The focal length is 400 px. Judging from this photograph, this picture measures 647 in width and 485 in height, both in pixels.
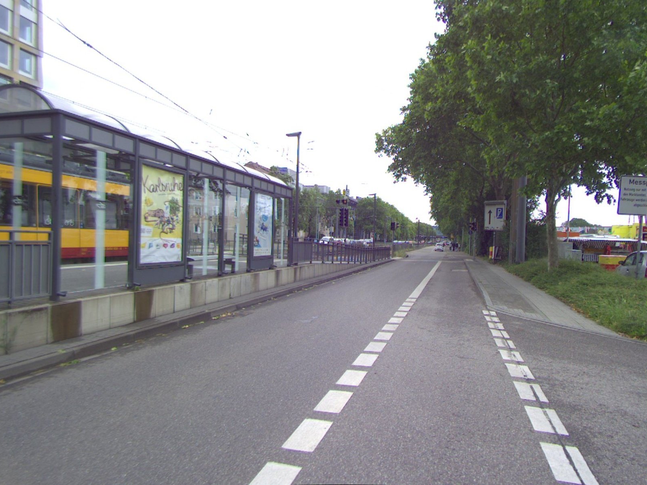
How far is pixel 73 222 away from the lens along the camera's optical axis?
15.1m

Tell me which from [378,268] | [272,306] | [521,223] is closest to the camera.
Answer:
[272,306]

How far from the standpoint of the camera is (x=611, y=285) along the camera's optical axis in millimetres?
9104

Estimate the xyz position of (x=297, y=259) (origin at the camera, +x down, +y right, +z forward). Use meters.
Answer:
(0.58, -0.92, 14.29)

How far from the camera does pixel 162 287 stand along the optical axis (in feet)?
25.1

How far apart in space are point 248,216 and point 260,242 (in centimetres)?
98

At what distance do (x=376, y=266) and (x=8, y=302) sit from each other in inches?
710

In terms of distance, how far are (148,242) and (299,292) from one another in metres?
4.90

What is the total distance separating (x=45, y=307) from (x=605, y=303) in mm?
9717

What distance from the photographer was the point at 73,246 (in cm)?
1478

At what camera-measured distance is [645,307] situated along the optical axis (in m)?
7.71

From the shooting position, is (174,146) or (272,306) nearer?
(174,146)

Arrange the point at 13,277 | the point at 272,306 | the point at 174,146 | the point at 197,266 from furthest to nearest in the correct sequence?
the point at 197,266, the point at 272,306, the point at 174,146, the point at 13,277

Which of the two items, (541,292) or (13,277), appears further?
(541,292)

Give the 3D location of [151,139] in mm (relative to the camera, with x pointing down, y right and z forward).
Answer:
(-1792, -3106, 7360)

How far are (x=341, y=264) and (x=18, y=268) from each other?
15077mm

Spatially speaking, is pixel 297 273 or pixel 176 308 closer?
pixel 176 308

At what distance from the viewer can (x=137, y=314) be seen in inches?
278

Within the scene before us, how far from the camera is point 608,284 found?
916 centimetres

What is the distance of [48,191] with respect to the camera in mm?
5691

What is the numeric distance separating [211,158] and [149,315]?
405 cm

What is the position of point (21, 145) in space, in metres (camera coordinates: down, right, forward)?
(-1.60, -5.19, 7.12)

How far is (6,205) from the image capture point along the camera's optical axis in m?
6.02
